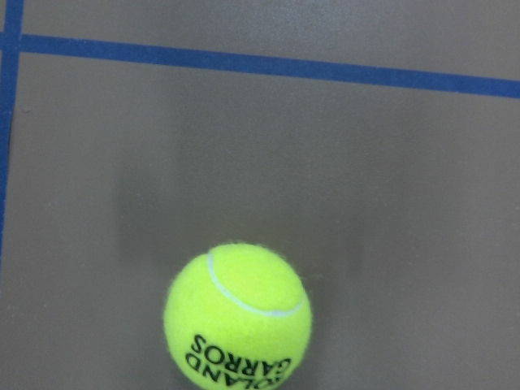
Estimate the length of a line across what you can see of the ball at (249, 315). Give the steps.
Real size ~ 6.8 cm
Opposite edges: (163, 317), (311, 315)
Apparent size = sqrt((311 - 163)**2 + (317 - 315)**2) = 148 px
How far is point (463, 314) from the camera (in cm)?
22.2
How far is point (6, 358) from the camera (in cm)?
21.9
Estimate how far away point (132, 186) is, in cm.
21.7
